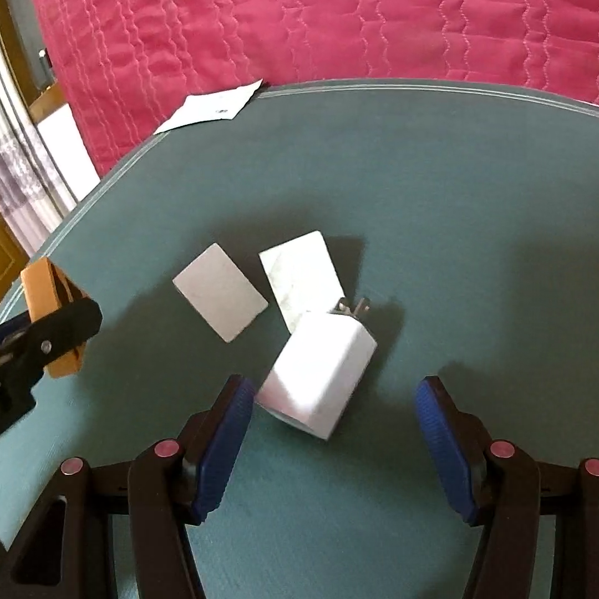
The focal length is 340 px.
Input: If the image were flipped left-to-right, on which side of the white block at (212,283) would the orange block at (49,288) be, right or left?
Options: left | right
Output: right
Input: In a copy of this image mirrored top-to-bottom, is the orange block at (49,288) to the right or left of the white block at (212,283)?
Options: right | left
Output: left
